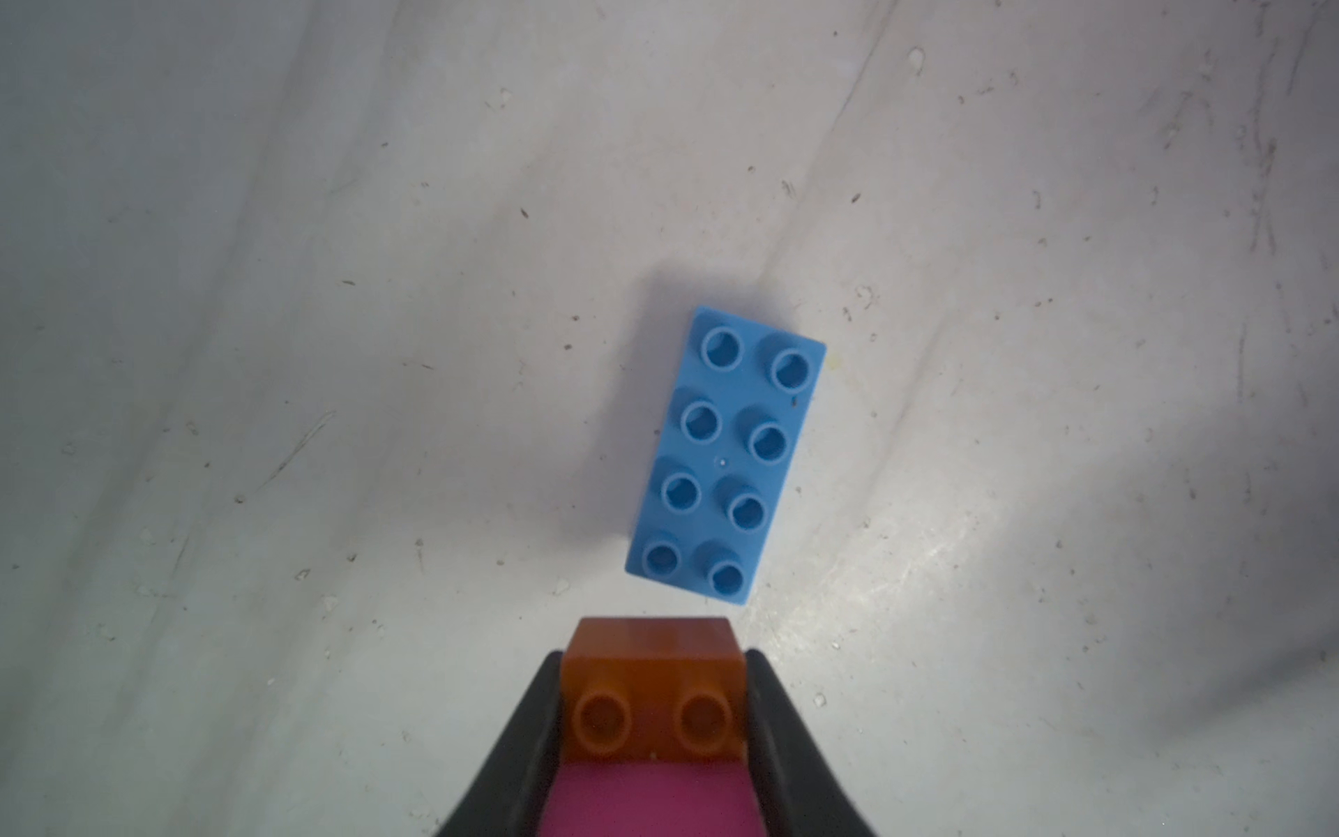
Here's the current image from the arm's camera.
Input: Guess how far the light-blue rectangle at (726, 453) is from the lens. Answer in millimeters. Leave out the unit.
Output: 111
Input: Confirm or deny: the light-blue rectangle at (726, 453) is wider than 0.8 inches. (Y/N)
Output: Y
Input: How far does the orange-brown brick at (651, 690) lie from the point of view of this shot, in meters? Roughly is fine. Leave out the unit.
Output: 0.08
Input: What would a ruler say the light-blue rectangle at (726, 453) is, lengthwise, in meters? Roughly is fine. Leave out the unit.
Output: 0.06
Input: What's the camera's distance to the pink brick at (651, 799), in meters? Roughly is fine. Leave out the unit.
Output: 0.07
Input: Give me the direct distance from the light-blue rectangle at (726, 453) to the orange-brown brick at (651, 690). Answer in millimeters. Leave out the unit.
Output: 51
